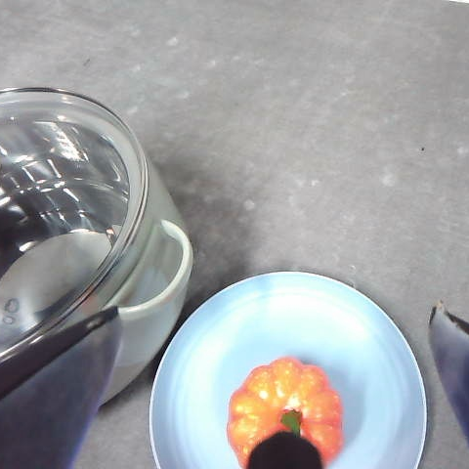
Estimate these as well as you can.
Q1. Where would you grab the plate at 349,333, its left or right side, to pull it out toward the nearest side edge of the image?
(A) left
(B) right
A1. B

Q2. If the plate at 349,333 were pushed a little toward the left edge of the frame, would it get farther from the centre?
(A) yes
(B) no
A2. B

